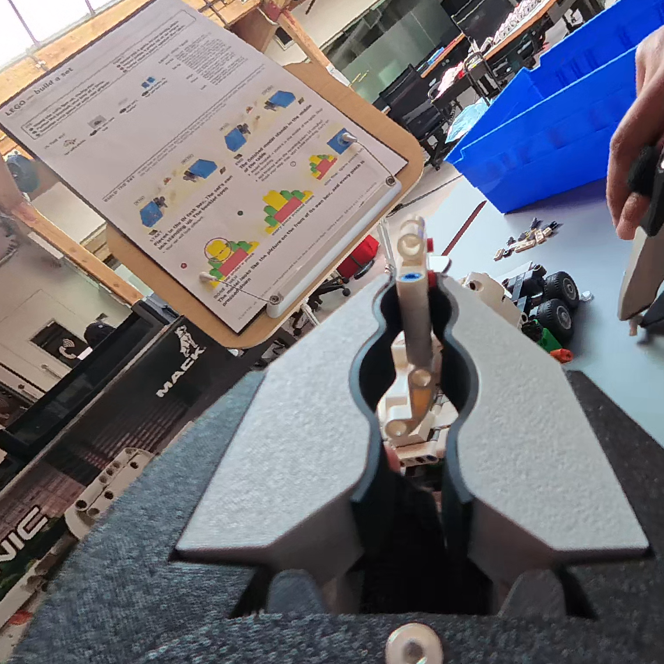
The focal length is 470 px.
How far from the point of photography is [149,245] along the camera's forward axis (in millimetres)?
577

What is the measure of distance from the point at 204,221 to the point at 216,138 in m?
0.110

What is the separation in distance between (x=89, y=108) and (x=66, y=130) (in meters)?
0.039

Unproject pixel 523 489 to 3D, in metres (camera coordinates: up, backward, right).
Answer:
(-0.024, -0.068, 0.030)

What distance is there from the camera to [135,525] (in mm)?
74

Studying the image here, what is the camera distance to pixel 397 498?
23.5 cm

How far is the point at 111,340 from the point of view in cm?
131.7

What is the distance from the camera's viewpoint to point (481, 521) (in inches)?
2.62

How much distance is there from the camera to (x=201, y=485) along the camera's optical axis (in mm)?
78

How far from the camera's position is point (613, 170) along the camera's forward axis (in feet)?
0.774

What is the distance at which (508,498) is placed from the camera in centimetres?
6.7

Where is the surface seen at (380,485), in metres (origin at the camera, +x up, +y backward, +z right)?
(-0.024, -0.074, 0.008)

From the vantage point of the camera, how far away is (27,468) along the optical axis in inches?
15.80

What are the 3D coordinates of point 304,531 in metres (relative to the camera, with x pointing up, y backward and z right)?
(-0.028, -0.068, -0.003)

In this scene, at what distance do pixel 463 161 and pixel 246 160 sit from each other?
10.24 inches
